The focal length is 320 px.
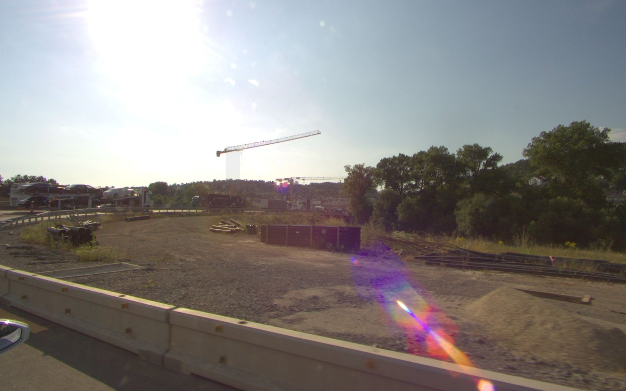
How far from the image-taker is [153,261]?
10.4m

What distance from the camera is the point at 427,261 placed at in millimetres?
11672

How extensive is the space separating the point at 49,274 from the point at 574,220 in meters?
98.0

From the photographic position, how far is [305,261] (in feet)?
38.2

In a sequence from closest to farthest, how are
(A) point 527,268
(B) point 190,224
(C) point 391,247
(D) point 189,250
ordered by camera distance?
(A) point 527,268
(D) point 189,250
(C) point 391,247
(B) point 190,224

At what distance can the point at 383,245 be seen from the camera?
629 inches

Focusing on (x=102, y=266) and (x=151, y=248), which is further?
(x=151, y=248)

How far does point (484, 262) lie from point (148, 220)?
43.0 m

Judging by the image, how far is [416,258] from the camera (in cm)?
1196

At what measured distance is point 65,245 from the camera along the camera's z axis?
43.4ft

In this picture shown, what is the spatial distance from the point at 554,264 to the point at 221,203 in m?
75.7

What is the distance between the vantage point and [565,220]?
79.2 metres

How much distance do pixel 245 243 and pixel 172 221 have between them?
29741 millimetres

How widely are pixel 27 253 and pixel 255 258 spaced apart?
768cm

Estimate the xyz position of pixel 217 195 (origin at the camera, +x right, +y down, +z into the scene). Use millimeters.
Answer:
(-23381, -1290, 78150)

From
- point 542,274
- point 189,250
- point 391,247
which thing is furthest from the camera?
point 391,247

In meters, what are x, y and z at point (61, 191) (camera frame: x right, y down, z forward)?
(-35.83, -1.33, 45.56)

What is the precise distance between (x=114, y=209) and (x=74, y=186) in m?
8.47

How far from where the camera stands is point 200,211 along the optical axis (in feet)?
201

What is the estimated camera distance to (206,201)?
74997 millimetres

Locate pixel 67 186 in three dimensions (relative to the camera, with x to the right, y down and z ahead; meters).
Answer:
(-36.06, -2.08, 47.01)

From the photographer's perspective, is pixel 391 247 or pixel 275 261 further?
pixel 391 247

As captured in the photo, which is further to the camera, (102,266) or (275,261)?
(275,261)
